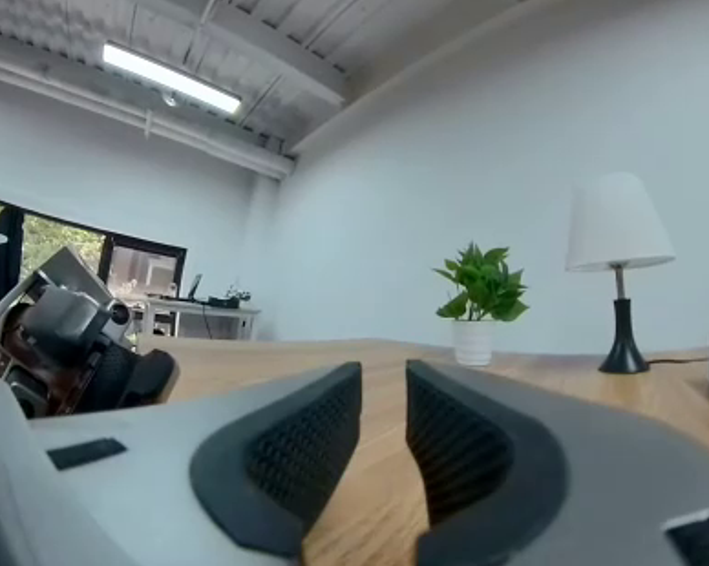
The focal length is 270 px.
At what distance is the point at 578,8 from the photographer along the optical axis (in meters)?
0.780

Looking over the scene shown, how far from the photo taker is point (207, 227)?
3215mm

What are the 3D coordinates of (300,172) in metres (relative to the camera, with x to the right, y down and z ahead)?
(-0.630, -1.235, 2.944)

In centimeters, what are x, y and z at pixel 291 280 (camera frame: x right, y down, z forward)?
(-62.7, -1.8, 275.5)

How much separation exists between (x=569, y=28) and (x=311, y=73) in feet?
6.508

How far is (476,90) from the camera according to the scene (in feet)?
4.390

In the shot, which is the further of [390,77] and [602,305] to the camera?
[390,77]

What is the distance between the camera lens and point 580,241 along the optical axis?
0.410 metres

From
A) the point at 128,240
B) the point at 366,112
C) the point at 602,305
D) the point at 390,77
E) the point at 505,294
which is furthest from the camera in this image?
the point at 128,240

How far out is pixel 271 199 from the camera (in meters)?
3.355

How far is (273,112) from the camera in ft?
9.205

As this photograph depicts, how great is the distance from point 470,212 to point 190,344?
1361 millimetres

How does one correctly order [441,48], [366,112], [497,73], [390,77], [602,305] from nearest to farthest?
[602,305] → [497,73] → [441,48] → [390,77] → [366,112]

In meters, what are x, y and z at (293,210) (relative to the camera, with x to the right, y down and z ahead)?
(-0.679, -0.773, 2.923)

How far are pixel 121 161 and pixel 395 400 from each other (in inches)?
149.28

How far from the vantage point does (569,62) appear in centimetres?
90.2

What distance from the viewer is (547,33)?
3.134ft

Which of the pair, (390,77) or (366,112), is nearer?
(390,77)

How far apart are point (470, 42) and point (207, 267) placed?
11.692 feet

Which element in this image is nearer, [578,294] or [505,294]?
[505,294]

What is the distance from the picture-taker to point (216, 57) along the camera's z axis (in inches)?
77.27

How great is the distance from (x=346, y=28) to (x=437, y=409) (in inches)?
100.79

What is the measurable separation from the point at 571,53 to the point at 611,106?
0.418 meters
